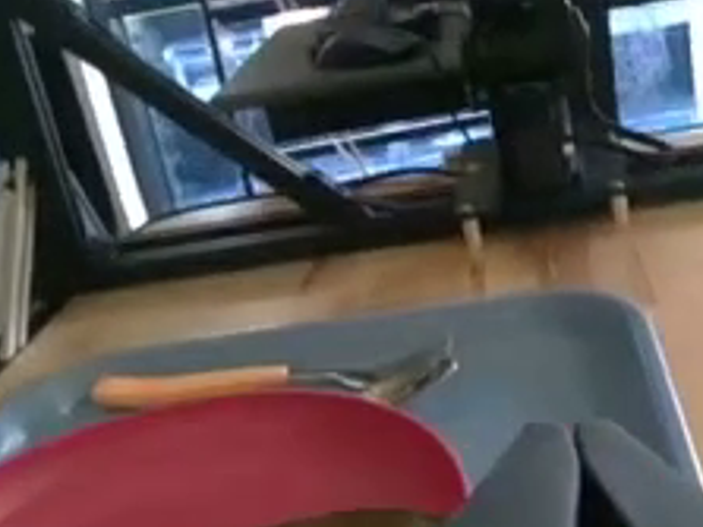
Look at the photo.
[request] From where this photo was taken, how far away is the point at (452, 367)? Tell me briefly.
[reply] Looking through the camera, the point at (452, 367) is about 0.53 m away.
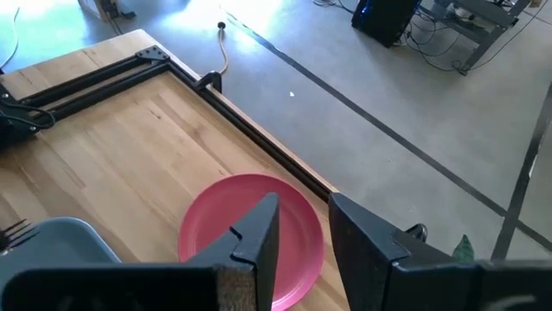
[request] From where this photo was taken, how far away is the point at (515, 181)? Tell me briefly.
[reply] Looking through the camera, the point at (515, 181) is about 1.95 m away.
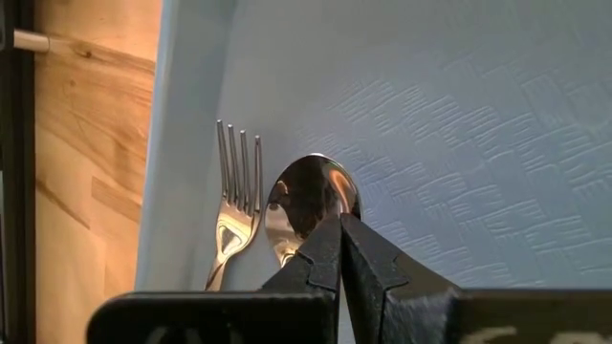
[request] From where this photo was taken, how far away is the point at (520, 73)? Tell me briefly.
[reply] Looking through the camera, the point at (520, 73) is about 0.09 m away.
